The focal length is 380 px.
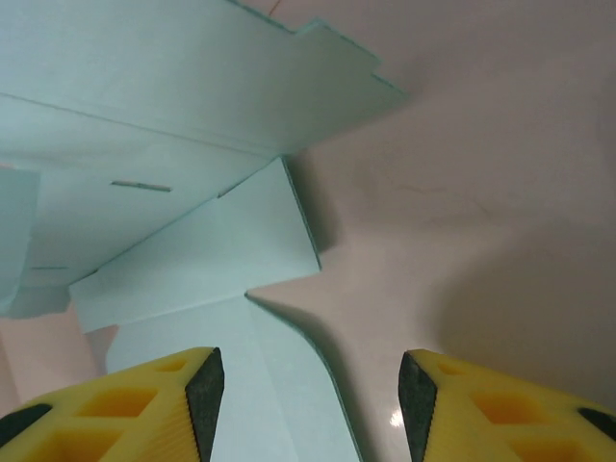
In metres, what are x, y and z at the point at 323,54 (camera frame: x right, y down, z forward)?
(0.003, -0.032, 0.069)

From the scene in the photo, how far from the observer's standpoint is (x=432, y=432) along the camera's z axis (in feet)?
0.234

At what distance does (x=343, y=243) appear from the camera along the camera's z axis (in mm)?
110

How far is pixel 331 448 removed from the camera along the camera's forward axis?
0.431 ft

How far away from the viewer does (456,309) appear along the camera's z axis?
91mm

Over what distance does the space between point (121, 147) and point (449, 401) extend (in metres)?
0.091

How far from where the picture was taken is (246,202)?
134 millimetres

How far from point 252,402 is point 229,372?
1.7cm

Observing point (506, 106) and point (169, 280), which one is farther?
point (169, 280)

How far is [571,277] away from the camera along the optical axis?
0.244ft

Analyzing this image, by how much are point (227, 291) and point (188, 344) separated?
2.06 inches

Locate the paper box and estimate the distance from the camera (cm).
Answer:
[192,87], 7.3 cm

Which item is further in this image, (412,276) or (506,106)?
(412,276)

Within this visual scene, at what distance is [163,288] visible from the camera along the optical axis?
191mm

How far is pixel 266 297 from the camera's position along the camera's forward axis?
13.8 centimetres

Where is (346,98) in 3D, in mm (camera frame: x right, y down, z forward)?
(9, -30, 86)

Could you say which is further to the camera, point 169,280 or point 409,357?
point 169,280
